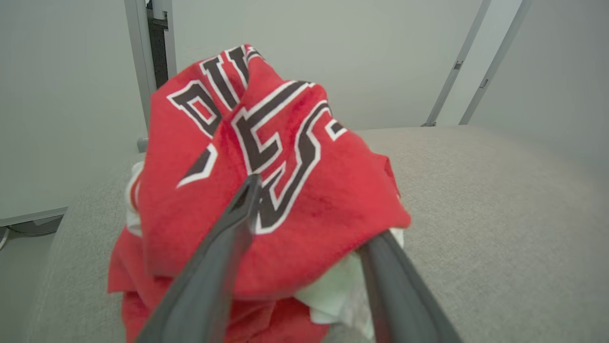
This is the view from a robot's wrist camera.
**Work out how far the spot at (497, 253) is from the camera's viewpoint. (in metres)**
Depth: 0.232 metres.

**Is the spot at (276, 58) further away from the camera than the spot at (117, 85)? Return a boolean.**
true

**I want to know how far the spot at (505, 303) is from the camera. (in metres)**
That's 0.184 metres.

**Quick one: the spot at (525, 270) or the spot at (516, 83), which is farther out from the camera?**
My answer is the spot at (516, 83).

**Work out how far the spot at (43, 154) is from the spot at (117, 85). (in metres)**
Looks like 0.206 metres.

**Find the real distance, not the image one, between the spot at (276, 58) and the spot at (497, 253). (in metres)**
It comes to 0.573 metres.

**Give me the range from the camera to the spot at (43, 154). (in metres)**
Around 0.443 metres.

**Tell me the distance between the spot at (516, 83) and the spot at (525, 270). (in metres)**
My estimate is 0.774 metres.

